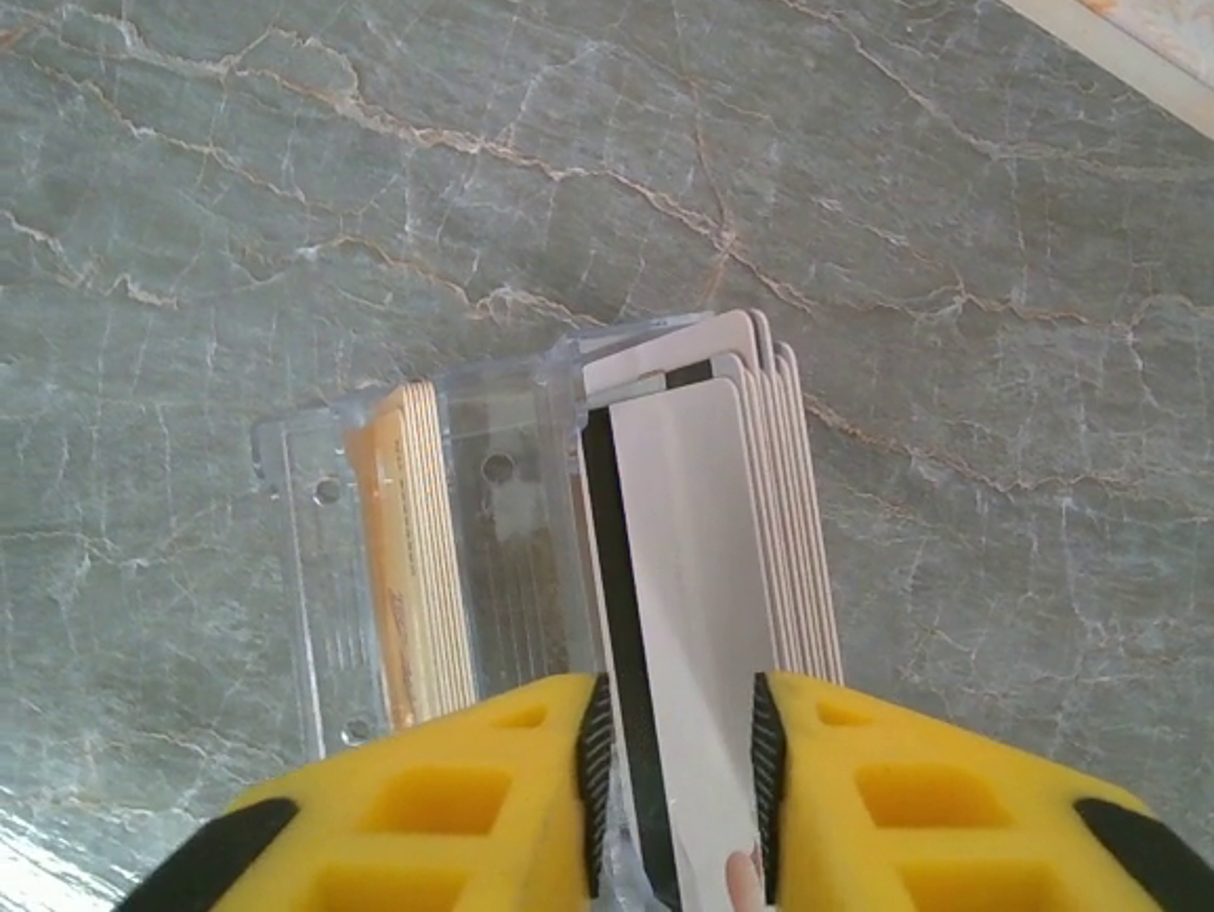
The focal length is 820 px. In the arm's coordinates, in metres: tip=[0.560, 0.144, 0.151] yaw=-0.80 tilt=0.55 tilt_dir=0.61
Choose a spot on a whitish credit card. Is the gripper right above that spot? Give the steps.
Whitish credit card: pixel (704, 553)
Where the gripper would land: (663, 653)
Offset right in the image ≈ 0.005 m
Offset up in the image ≈ 0.015 m
Image right, in the arm's axes = (cos(yaw), sin(yaw)) = (cos(-0.80), sin(-0.80)) = (0.697, -0.717)
Image up, in the arm's axes = (-sin(yaw), cos(yaw)) = (0.717, 0.697)
Move = offset right · image right + offset up · image up = 0.005 · (0.697, -0.717) + 0.015 · (0.717, 0.697) = (0.014, 0.007) m
Target = tip + move = (0.560, 0.144) + (0.014, 0.007) = (0.574, 0.151) m
Length of the move = √(0.014² + 0.007²) = 0.016 m
Lined up (within 0.02 m)? 0.016 < 0.02, so yes
